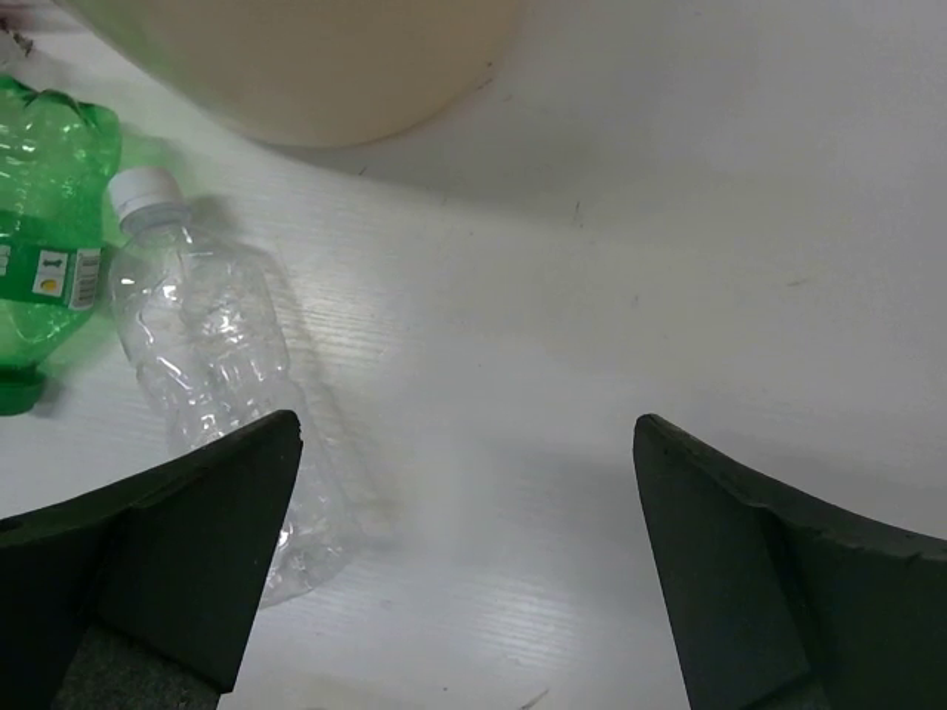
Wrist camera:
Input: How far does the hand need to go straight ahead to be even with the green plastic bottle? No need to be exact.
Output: 0.17 m
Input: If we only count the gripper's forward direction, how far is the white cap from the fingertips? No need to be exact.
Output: 0.15 m
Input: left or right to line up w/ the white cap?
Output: Left
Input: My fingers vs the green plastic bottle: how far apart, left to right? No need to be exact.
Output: Left by 0.20 m
